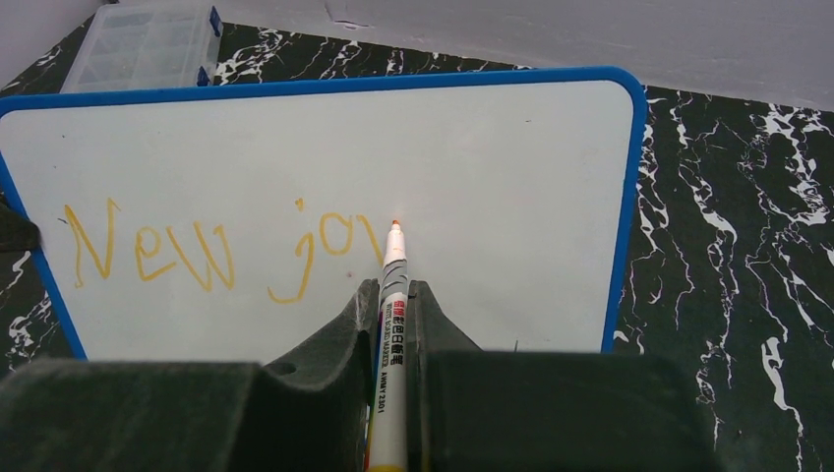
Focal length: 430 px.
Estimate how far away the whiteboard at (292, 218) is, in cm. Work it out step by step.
True size ~ 28.4 cm
Edge pixels: (40, 226), (631, 208)
Size in pixels = sqrt((631 - 40)**2 + (226 - 208)**2) = 591 px
Distance from the camera = focal length * true size / size in pixels = 430 * 28.4 / 591 = 20.7 cm
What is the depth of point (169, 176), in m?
0.19
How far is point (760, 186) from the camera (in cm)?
38.4
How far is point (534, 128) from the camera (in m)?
0.19
